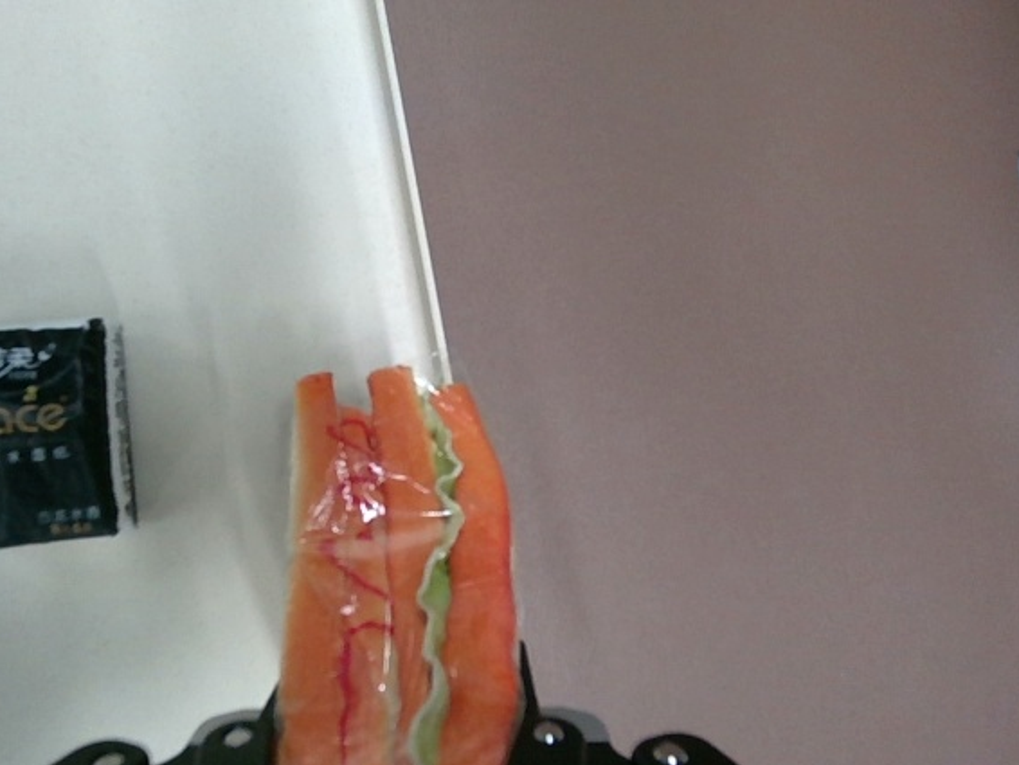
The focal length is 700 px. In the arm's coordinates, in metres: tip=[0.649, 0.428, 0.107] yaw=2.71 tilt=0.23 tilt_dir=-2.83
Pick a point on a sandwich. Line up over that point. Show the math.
Sandwich: pixel (398, 611)
Spot straight below the gripper: (416, 671)
Error right in the picture ≈ -0.006 m
Error up in the picture ≈ 0.022 m
Picture right, in the arm's axes = (cos(yaw), sin(yaw)) = (cos(2.71), sin(2.71)) = (-0.908, 0.418)
Picture up, in the arm's axes = (-sin(yaw), cos(yaw)) = (-0.418, -0.908)
Move = error right × picture right + error up × picture up = -0.006 × (-0.908, 0.418) + 0.022 × (-0.418, -0.908) = (-0.004, -0.022) m
New position = tip + move = (0.649, 0.428) + (-0.004, -0.022) = (0.645, 0.406) m
Distance to move = √((-0.004)² + (-0.022)²) = 0.022 m
Lined up before moving (within 0.02 m)? 0.022 ≥ 0.02, so no
